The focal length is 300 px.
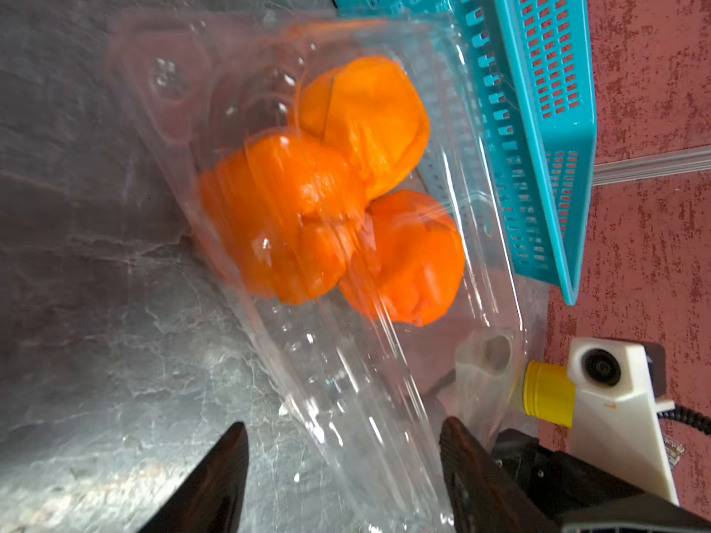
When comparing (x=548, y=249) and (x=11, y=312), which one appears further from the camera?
(x=548, y=249)

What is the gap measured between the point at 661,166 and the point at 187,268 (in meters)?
0.907

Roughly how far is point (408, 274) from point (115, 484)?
0.488ft

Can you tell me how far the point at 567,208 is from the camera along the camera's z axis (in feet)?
1.104

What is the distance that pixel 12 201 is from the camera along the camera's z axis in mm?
96

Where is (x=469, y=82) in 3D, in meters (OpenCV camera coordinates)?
(0.068, -0.104, 0.182)

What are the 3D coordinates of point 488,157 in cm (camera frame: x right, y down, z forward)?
(9.3, -7.2, 21.4)

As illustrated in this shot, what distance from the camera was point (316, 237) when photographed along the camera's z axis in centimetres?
11.7

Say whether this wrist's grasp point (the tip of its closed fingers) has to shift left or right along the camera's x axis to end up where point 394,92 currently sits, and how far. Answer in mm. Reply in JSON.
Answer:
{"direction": "right", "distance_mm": 21}

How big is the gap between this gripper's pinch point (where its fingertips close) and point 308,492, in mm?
130

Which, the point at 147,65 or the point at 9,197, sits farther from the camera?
the point at 147,65

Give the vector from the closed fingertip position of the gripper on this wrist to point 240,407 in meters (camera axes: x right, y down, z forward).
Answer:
(-0.058, 0.020, 0.061)

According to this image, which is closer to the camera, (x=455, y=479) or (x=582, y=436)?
(x=455, y=479)

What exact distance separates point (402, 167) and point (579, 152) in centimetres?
35.0

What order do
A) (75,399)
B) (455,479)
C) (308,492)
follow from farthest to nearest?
(308,492) → (75,399) → (455,479)

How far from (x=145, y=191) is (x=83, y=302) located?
0.154 feet

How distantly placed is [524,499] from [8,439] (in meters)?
0.156

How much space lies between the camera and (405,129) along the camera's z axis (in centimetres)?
13.9

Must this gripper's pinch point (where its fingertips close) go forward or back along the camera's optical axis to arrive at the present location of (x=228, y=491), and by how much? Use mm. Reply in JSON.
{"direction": "back", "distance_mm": 17}

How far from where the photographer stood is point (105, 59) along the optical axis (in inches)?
4.46

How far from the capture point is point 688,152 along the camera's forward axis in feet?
2.033

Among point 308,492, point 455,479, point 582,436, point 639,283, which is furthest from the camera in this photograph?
point 639,283

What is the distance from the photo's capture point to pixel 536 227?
0.233m

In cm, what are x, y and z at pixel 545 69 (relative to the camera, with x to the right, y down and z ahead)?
(21.9, -21.3, 35.0)

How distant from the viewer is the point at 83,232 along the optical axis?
10.9 cm

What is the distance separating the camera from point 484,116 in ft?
0.630

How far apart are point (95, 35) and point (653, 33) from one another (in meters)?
0.651
